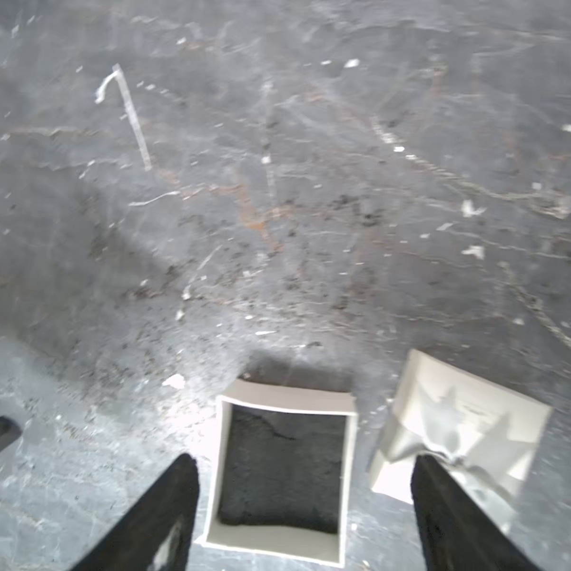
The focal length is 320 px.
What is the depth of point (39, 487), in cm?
19.9
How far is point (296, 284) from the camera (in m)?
0.20
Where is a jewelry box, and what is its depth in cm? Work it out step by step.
Position in the image: (225, 460)
Endpoints: (214, 464), (350, 480)
Size in the image = sqrt((350 - 214)^2 + (480 - 464)^2) = 137 px
Real size: about 8.1 cm
Distance = focal length * real size / size in the image = 320 * 8.1 / 137 = 18.9 cm
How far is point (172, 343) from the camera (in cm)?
19.9
